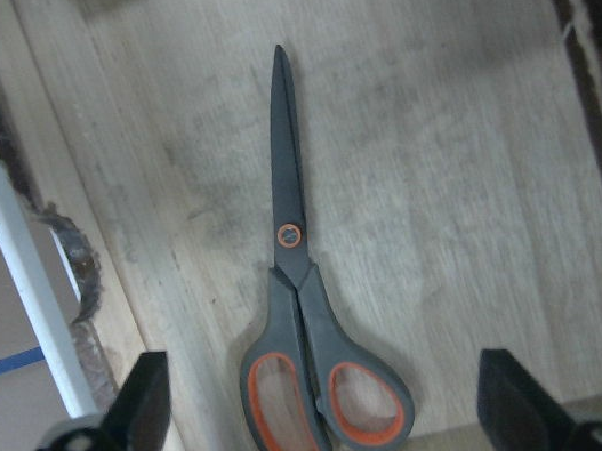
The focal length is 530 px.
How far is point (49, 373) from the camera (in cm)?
38.4
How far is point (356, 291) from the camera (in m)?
0.25
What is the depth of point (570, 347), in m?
0.25
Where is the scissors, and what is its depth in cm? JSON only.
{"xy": [303, 337], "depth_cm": 25.5}
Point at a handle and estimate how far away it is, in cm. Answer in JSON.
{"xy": [280, 343], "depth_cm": 25.3}
